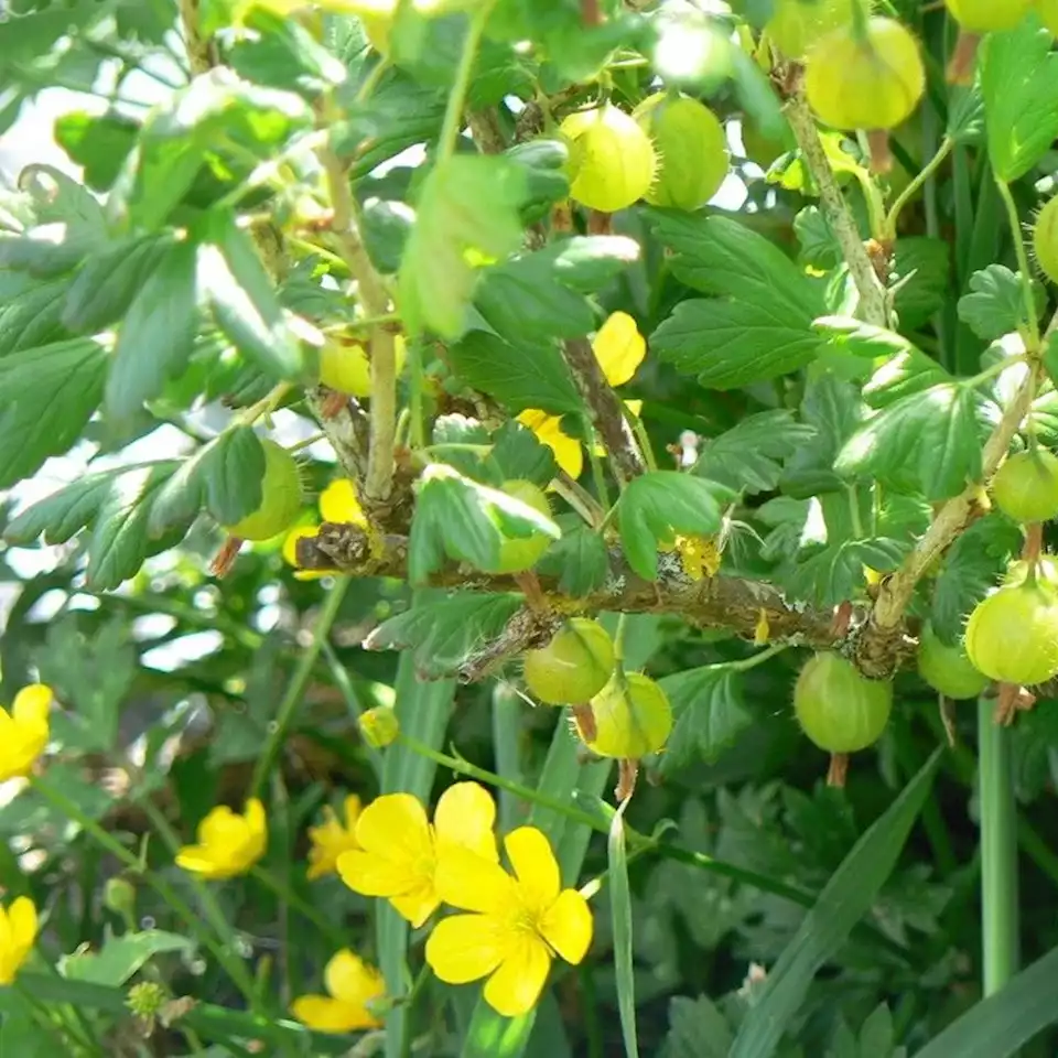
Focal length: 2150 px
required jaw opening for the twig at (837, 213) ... 0.3 cm
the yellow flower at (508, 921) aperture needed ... 2.6 cm
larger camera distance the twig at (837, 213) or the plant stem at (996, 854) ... the plant stem
